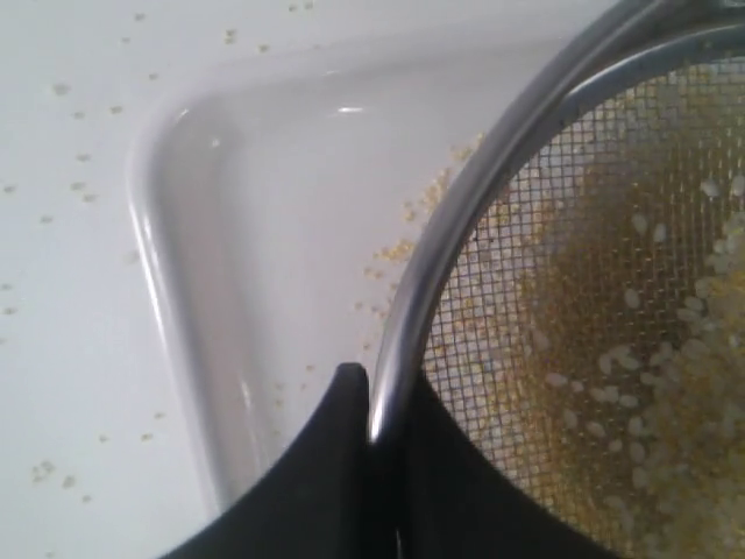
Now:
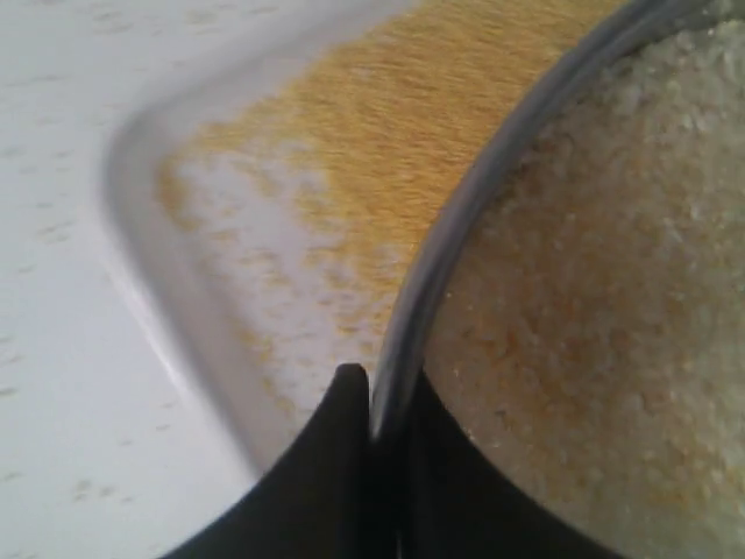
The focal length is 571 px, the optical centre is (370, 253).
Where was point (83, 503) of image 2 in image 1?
[40, 489]
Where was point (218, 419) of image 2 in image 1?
[206, 443]
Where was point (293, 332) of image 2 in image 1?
[314, 371]
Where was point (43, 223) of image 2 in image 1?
[80, 177]
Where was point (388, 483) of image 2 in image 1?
on the gripper
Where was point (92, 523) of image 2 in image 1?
[44, 512]
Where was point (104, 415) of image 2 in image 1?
[87, 402]
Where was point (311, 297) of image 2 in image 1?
[344, 340]
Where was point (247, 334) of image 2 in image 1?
[264, 359]
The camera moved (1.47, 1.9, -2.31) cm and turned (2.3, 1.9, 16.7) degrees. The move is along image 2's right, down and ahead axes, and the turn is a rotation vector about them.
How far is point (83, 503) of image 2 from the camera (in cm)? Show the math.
Same point in image 1: (40, 489)
Lens distortion: small
Without the rotation = (40, 489) rotated by (-2.3, -1.9, -16.7) degrees = (96, 612)
Disparity in y = 612 − 503 = 109 px
Pixels from centre = 612 − 253 = 359 px
Depth = (focal length × move down − pixels from centre × move ahead) / disparity = (571 × 1.9 − 359 × (-2.31)) / 109 = (1084.9 − (-829.29)) / 109 = 1914.19 / 109 = 17.6 cm
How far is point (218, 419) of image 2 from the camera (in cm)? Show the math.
Same point in image 1: (206, 443)
Lens distortion: small
Without the rotation = (206, 443) rotated by (-2.3, -1.9, -16.7) degrees = (249, 513)
Disparity in y = 513 − 419 = 94 px
Pixels from centre = 513 − 253 = 260 px
Depth = (focal length × move down − pixels from centre × move ahead) / disparity = (571 × 1.9 − 260 × (-2.31)) / 94 = (1084.9 − (-600.6)) / 94 = 1685.5 / 94 = 17.9 cm
